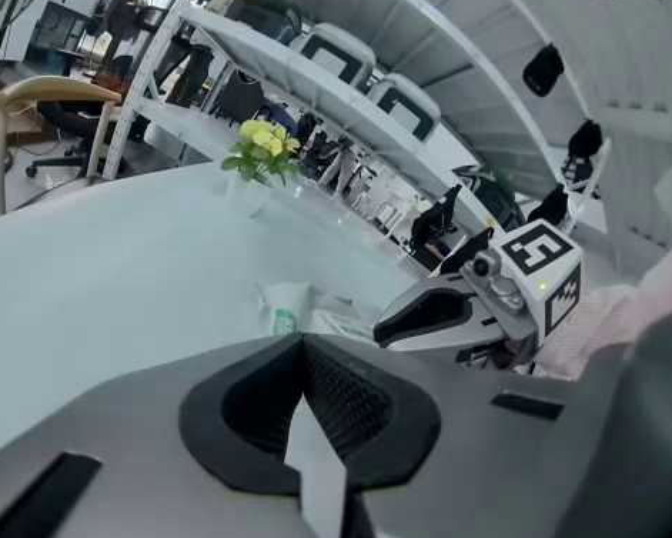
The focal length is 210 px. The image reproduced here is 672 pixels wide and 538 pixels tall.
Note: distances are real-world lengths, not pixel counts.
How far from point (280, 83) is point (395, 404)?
126.2 cm

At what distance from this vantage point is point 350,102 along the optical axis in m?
0.51

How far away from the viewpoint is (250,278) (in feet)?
0.77

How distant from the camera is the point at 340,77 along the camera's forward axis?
1.918 feet

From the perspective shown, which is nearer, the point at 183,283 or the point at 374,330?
the point at 183,283

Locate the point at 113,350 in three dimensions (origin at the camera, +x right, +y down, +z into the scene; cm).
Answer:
(-13.2, 5.8, 9.0)

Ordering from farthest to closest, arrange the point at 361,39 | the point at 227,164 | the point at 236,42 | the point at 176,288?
the point at 361,39 → the point at 236,42 → the point at 227,164 → the point at 176,288

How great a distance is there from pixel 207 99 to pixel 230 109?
0.77 meters

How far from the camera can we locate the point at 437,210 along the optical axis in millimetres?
673

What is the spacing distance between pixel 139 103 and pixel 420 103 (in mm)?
1026

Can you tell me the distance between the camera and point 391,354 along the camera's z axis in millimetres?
92

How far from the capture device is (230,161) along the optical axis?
262 millimetres

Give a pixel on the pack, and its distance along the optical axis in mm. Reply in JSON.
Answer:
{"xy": [290, 304], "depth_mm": 188}

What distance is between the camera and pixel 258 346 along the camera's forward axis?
9.7 cm

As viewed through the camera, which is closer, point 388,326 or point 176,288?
point 176,288

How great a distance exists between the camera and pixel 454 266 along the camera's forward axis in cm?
81.2

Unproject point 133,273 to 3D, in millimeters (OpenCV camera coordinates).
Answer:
(-163, 11, 130)

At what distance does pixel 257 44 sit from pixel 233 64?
2.082ft
